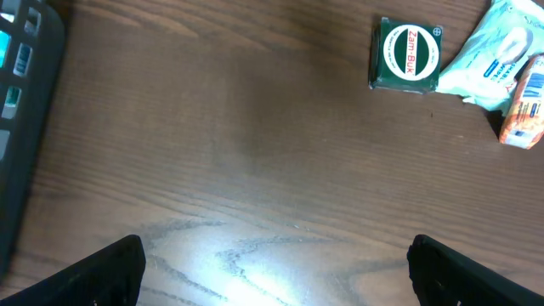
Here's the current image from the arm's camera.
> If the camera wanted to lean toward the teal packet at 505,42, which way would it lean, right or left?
right
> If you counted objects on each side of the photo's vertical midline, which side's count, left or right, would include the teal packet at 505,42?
right
